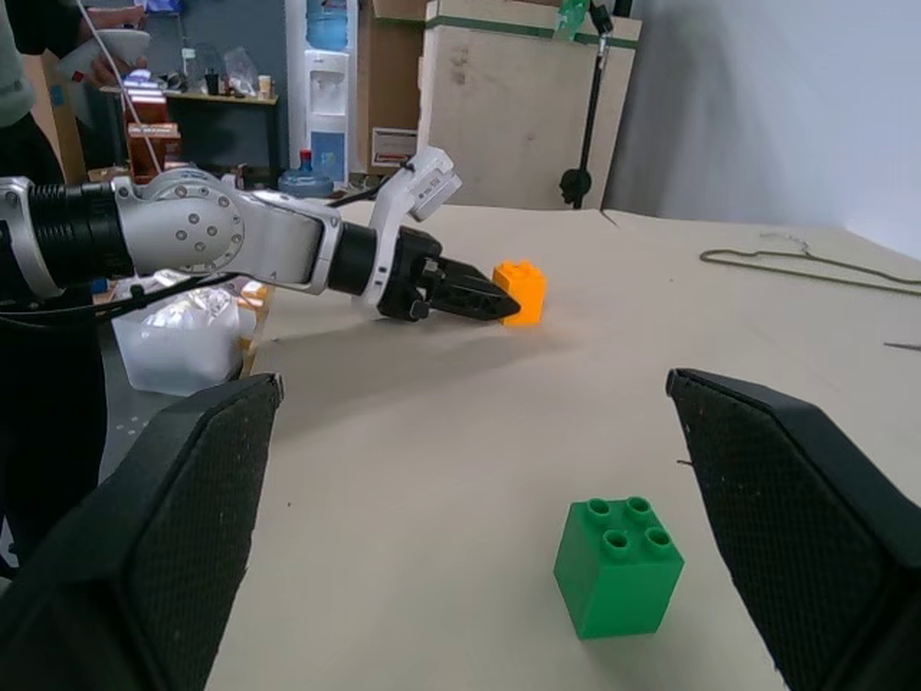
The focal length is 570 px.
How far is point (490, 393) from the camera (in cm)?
35.6
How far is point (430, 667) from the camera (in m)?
0.20
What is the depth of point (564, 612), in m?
0.22
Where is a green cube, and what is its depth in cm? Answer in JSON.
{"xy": [619, 560], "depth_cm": 20.0}
